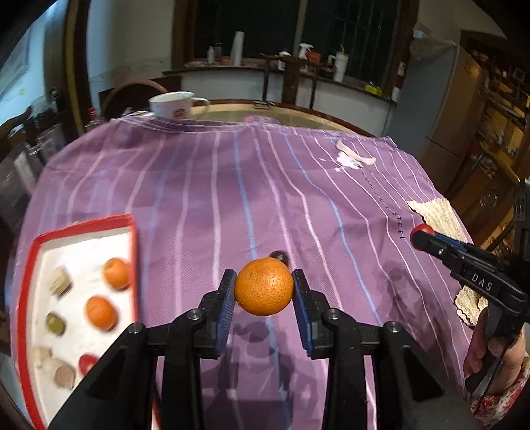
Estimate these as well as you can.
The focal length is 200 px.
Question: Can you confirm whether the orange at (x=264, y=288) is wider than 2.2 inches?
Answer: No

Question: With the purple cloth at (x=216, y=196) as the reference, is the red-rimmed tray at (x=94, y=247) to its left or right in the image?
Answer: Left

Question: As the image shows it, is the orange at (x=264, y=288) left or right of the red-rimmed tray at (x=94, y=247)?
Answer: Right

